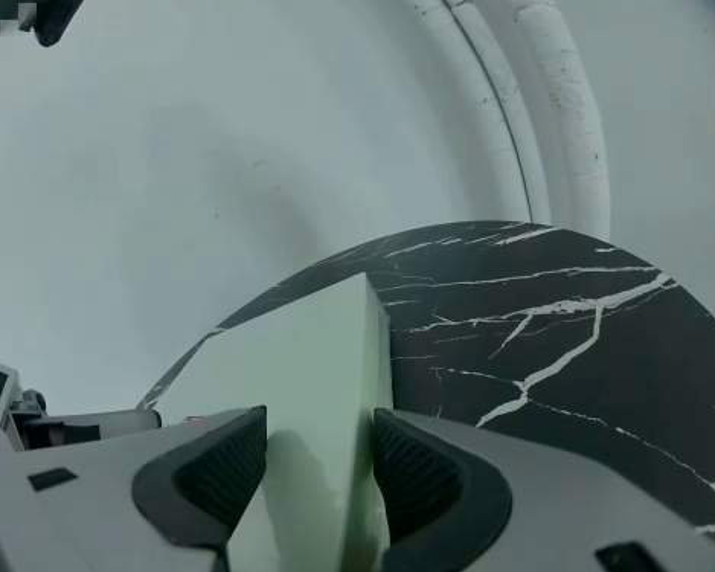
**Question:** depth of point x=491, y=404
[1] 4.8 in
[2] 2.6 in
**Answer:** 1

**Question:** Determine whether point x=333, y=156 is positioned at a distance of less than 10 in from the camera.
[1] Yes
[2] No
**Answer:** 2

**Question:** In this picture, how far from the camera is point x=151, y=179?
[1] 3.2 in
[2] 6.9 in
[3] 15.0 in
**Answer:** 3

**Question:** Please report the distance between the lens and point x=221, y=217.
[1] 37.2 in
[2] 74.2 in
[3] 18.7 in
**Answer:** 3

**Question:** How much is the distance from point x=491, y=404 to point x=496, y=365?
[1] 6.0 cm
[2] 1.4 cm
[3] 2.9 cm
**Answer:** 3

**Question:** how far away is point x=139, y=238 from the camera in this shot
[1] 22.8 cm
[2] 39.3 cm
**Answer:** 2

